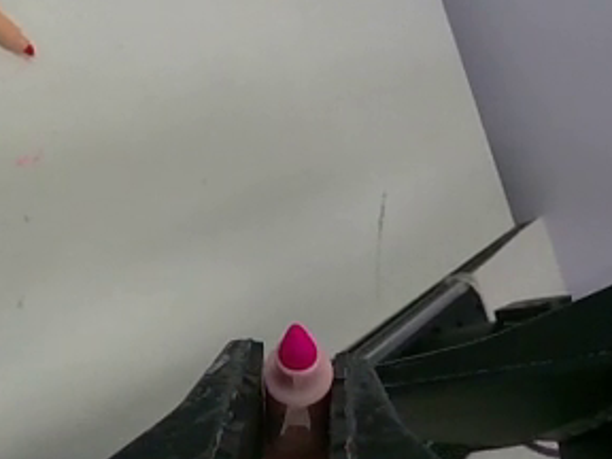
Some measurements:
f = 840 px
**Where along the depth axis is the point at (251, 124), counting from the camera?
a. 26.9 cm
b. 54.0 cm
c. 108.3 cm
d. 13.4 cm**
b

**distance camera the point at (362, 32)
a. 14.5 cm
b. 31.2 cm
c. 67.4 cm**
c

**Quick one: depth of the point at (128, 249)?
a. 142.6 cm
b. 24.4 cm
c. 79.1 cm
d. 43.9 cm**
d

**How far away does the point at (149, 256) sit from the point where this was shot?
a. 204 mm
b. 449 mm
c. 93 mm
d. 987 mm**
b

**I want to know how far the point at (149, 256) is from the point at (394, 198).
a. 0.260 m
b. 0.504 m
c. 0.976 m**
a

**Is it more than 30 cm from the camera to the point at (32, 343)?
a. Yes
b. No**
a

